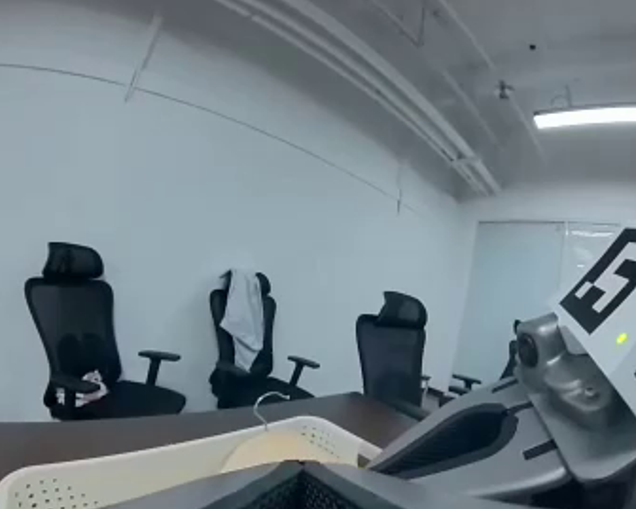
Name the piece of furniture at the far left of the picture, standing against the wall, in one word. chair
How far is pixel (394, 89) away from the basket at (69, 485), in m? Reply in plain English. About 2.66 m, straight-line.
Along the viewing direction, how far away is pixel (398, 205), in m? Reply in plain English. Around 2.91 m.
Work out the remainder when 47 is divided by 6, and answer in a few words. The remainder is 5
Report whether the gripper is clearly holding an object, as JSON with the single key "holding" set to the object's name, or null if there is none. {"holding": null}
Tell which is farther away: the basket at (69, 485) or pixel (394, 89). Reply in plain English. Looks like pixel (394, 89).
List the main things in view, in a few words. office chairs, basket, table, ceiling light, pipes, gripper
